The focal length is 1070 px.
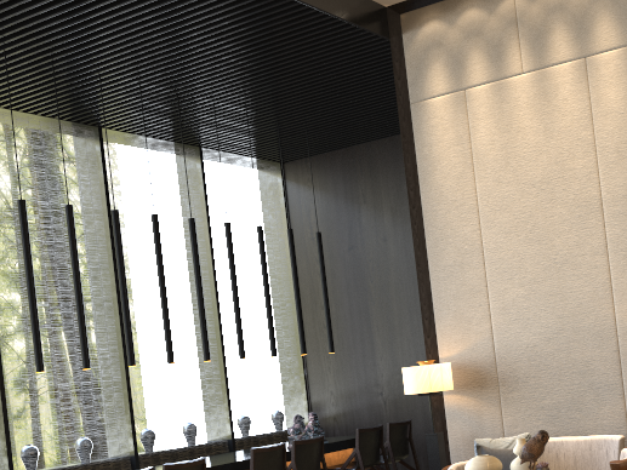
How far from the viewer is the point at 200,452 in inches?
430

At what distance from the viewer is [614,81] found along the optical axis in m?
7.76

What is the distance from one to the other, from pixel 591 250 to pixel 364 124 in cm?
426

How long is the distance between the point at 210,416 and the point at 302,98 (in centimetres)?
357

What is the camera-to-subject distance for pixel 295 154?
12653mm

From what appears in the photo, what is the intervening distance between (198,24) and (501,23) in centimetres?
225

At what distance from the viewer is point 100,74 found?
891 cm

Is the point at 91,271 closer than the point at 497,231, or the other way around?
the point at 497,231

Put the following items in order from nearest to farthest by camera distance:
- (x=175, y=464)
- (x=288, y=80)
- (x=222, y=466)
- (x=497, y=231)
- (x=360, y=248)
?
(x=175, y=464) < (x=497, y=231) < (x=222, y=466) < (x=288, y=80) < (x=360, y=248)

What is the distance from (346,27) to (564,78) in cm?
169

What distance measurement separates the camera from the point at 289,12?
7953 mm

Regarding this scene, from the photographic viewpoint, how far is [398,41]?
8742mm

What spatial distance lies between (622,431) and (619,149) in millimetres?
2011

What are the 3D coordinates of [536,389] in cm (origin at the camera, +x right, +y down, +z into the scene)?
(167, 115, 791)

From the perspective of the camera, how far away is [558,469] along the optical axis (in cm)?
745

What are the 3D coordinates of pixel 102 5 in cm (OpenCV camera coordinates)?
(-142, -153, 754)

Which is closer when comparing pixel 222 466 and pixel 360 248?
pixel 222 466

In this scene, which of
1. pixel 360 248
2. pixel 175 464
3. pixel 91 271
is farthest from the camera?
pixel 360 248

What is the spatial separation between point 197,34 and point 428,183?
2085mm

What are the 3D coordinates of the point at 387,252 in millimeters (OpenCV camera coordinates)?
(834, 201, 12142)

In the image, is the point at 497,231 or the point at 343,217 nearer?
the point at 497,231

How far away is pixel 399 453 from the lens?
33.9ft

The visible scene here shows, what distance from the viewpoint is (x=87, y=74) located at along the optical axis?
8895 millimetres
